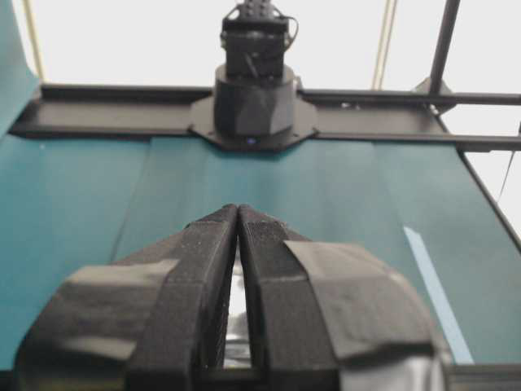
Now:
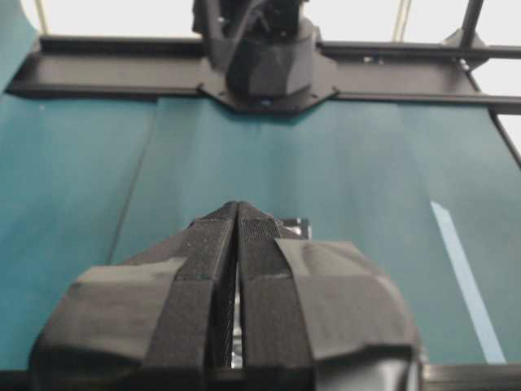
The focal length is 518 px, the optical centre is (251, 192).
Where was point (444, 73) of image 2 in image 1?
[416, 117]
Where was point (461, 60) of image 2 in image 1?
[431, 106]
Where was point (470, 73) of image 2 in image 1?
[440, 117]
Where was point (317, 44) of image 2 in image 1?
[298, 91]
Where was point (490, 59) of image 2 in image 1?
[457, 104]
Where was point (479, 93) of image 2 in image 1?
[447, 133]
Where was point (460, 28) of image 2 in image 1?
[428, 77]
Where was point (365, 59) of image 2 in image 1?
[343, 104]
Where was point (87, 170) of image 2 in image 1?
[85, 201]
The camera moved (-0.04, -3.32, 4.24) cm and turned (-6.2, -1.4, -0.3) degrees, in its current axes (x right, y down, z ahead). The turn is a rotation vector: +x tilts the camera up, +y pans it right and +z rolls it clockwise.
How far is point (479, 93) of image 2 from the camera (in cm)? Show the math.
Same point in image 1: (447, 133)
Lens distortion: small
Corrected for the turn = (447, 133) rotated by (6.2, 1.4, 0.3) degrees = (466, 76)
Disparity in y = 76 − 93 = -17 px
Pixels from centre = 76 − 192 = -116 px
Depth = (focal length × move down − pixels from centre × move ahead) / disparity = (518 × (-3.32) − (-116) × 4.24) / (-17) = (-1719.76 − (-491.84)) / (-17) = -1227.92 / (-17) = 72.2 cm
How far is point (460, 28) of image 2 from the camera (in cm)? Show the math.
Same point in image 1: (428, 77)
Lens distortion: small
Corrected for the turn = (428, 77) rotated by (6.2, 1.4, 0.3) degrees = (449, 16)
Disparity in y = 16 − 28 = -12 px
Pixels from centre = 16 − 192 = -176 px
Depth = (focal length × move down − pixels from centre × move ahead) / disparity = (518 × (-3.32) − (-176) × 4.24) / (-12) = (-1719.76 − (-746.24)) / (-12) = -973.52 / (-12) = 81.1 cm
